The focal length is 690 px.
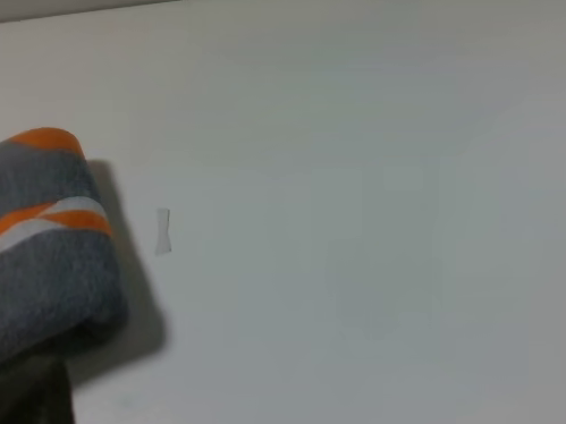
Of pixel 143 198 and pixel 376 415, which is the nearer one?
pixel 376 415

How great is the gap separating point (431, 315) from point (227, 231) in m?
0.151

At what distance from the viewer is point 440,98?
549mm

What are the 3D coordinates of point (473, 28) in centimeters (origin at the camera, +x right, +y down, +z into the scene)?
(16.6, -16.0, 60.2)

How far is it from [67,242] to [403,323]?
0.209m

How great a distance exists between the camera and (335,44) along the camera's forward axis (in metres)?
0.606

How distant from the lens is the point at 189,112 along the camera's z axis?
0.564 m

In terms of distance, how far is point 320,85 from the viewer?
0.572 meters

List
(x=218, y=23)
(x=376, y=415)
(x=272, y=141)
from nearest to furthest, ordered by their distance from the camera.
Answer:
(x=376, y=415) → (x=272, y=141) → (x=218, y=23)

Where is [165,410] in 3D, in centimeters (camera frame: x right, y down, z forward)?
(-6.7, 11.4, 39.9)

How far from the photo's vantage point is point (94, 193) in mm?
464

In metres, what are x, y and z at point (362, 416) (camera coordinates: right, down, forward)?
(0.045, 0.115, 0.385)

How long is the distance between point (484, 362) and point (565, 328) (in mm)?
55

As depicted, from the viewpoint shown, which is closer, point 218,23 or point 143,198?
point 143,198

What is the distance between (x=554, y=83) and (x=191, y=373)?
1.189 feet

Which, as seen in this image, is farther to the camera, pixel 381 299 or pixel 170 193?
pixel 170 193

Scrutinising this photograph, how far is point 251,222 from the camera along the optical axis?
484mm

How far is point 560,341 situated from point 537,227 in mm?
87

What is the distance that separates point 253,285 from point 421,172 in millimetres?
151

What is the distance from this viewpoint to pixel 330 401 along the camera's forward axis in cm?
39.3

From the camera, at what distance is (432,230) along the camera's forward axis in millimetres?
465

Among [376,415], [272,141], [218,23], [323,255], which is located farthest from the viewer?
[218,23]

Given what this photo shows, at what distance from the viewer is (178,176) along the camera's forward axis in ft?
1.702
